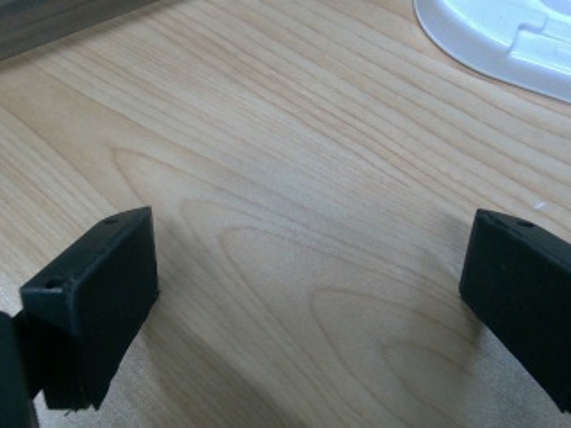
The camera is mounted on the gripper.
Prompt: What distance separates the spot at column 165, row 273 from the spot at column 131, row 230? (in inches)
Response: 1.1 in.

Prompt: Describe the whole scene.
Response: Two black gripper fingers reach in from the left and right over a light wood-grain surface. Part of a white, plastic-looking object with rounded edges shows in the top right corner, and a grey strip crosses the top left corner. The surface between the fingers is bare.

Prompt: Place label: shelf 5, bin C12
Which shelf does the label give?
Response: Shelf 5

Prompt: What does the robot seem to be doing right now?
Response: Hovering over a table, holding nothing

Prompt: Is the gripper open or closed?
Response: The gripper is open.

Prompt: Now find how far the spot at column 316, row 29 is from the spot at column 364, row 227. (in inches)
Response: 3.4 in.

Prompt: Give the 3D distance separating the spot at column 152, row 252 and the spot @ column 552, row 45. (in inches)
Response: 5.8 in.

